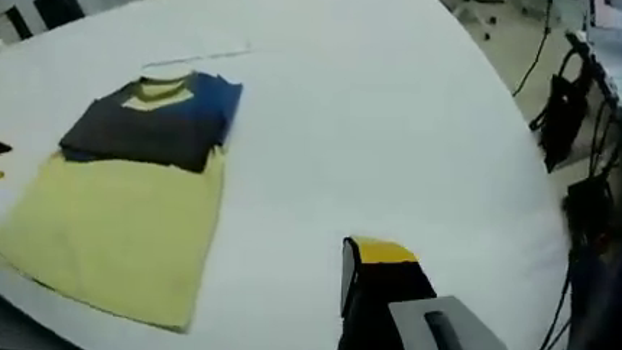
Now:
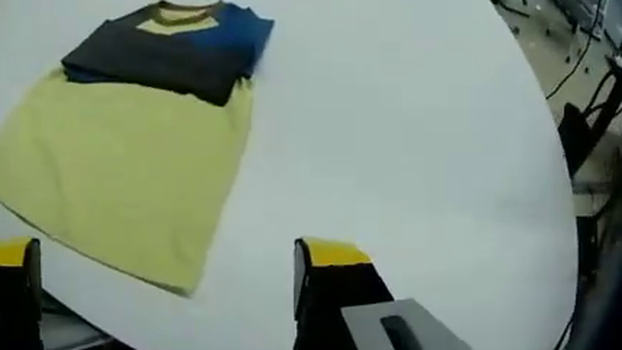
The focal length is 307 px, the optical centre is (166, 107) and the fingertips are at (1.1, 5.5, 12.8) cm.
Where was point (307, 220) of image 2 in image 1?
[283, 257]
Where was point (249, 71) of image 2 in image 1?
[221, 138]
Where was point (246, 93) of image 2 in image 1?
[219, 159]
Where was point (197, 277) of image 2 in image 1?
[190, 316]
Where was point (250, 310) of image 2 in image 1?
[239, 336]
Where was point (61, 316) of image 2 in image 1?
out of view
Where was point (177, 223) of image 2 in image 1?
[170, 273]
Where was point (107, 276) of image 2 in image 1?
[117, 324]
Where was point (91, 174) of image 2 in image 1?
[97, 242]
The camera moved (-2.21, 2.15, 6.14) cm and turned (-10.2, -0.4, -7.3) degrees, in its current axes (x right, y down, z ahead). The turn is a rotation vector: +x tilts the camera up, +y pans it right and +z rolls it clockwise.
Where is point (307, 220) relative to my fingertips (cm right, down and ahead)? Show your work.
Match in image 1: (283, 257)
Lens distortion: too large to triangulate
Depth ≈ 22.3 cm
Right of the camera ≈ 11.7 cm
Down from the camera ≈ 9.4 cm
From the fingertips = (right, down, depth) - fingertips = (11.7, 9.4, 22.3) - (1.1, 5.5, 12.8) = (10.6, 3.9, 9.5) cm
Would the fingertips close on that exact spot? no
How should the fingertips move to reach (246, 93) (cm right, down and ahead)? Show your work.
Match in image 1: (219, 159)
Lens distortion: small
Corrected for the turn = (219, 159) rotated by (10.2, 0.4, 7.3) degrees = (217, 110)
Disparity in x = 217 - 246 = -29 px
Pixels from centre = 217 - 166 = 51 px
Depth = (focal length · move right - pixels from centre · move ahead) / disparity = (307 · (-2.21) - 51 · 6.14) / (-29) = (-678.47 - 313.14) / (-29) = -991.61 / (-29) = 34.2 cm
Right of the camera ≈ 9.2 cm
Down from the camera ≈ -1.7 cm
From the fingertips = (right, down, depth) - fingertips = (9.2, -1.7, 34.2) - (1.1, 5.5, 12.8) = (8.1, -7.2, 21.4) cm
Would the fingertips close on that exact spot? no
